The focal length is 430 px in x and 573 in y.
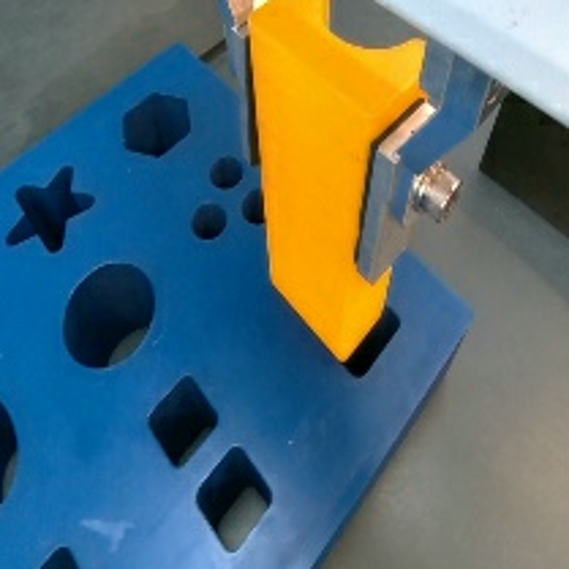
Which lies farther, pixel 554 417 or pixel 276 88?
pixel 554 417

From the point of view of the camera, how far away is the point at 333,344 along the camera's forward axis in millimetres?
178

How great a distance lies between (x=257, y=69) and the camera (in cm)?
13.0

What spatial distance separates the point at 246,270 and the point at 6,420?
128mm

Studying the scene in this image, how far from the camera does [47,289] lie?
207 millimetres

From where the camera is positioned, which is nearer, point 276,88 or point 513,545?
point 276,88

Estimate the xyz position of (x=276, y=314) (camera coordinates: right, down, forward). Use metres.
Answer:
(-0.004, 0.010, 0.197)

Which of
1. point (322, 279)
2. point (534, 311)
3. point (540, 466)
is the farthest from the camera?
point (534, 311)

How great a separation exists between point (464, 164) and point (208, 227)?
0.608 feet

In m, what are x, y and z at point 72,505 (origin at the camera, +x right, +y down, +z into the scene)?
(-0.082, 0.064, 0.165)

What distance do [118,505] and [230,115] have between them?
0.550ft

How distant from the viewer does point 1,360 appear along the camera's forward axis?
0.192 meters

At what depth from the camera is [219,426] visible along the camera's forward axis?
0.176m

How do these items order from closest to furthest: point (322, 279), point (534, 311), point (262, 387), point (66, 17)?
point (322, 279)
point (262, 387)
point (534, 311)
point (66, 17)

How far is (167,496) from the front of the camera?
165 mm

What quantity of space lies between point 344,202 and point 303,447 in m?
0.080

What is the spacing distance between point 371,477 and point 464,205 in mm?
175

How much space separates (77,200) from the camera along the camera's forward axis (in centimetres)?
23.5

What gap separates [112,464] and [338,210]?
0.386 ft

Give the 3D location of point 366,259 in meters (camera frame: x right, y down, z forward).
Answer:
(0.025, -0.006, 0.131)

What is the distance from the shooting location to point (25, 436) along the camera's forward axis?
6.97 inches

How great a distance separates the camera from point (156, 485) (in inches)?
6.57

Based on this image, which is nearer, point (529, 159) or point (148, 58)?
point (529, 159)
